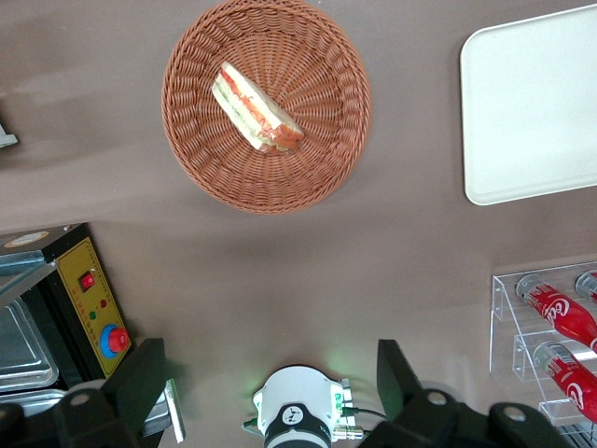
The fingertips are 17.7 inches off the table.
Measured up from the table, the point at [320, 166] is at 0.9 inches.
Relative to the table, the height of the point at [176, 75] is 2.0 inches.
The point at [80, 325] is 4.5 inches above the table.
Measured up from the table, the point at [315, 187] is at 1.8 inches.
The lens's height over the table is 22.9 inches.
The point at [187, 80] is 1.2 inches above the table.
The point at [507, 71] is 0.0 inches above the table.
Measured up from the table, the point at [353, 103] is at 1.6 inches.
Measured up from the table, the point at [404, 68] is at 0.0 inches.
